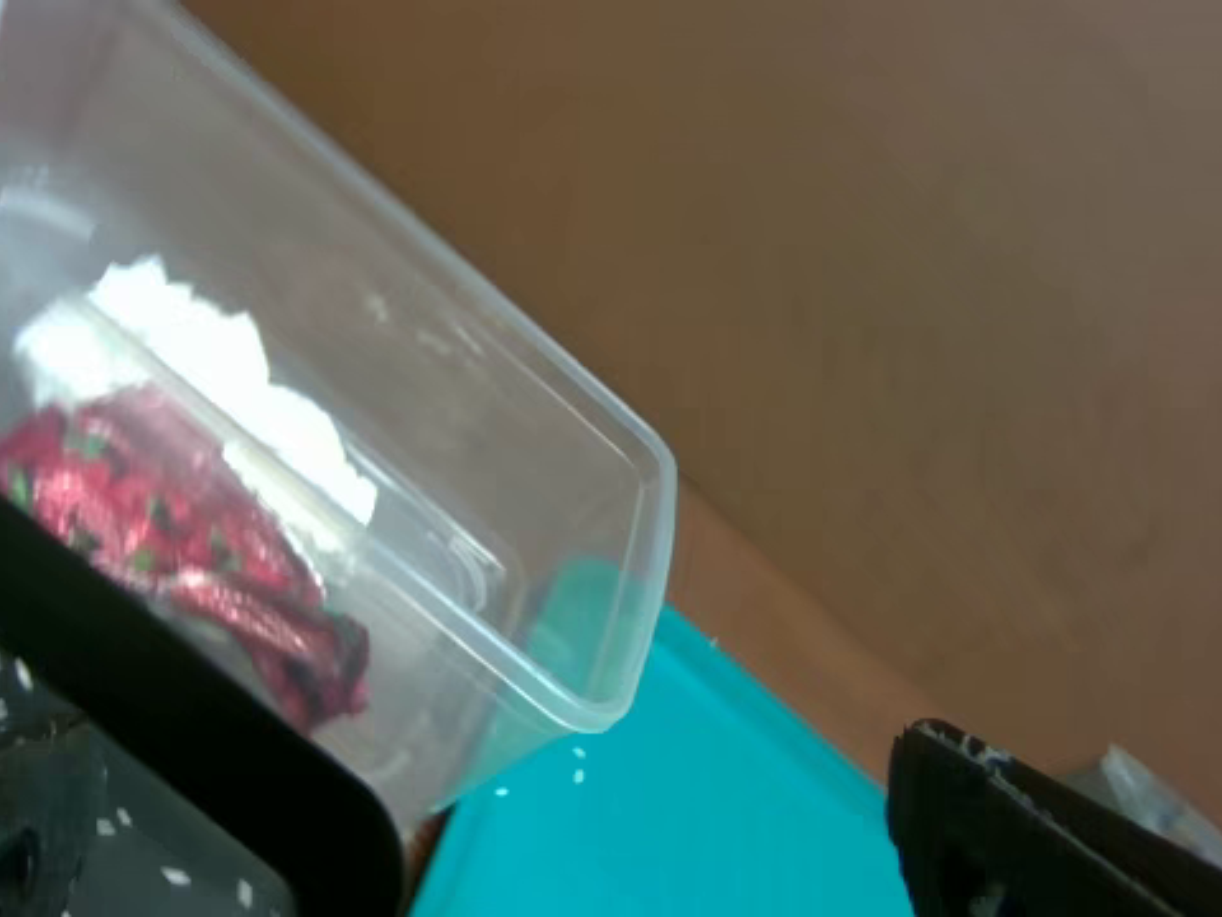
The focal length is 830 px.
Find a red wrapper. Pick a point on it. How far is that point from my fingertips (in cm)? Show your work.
Where the fingertips would meet: at (490, 754), depth ≈ 9.5 cm
Red wrapper: at (115, 469), depth ≈ 25.3 cm
Ahead = object depth − fingertip depth = 25.3 − 9.5 = 15.8 cm
Right of the fingertips ≈ -11.7 cm
Down from the fingertips ≈ -3.1 cm
Straight-line distance = √(ahead² + right² + down²) = √(15.8² + (-11.7)² + (-3.1)²) = 19.9 cm
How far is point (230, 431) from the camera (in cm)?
19.5
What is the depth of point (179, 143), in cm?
35.4
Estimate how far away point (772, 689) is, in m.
0.50
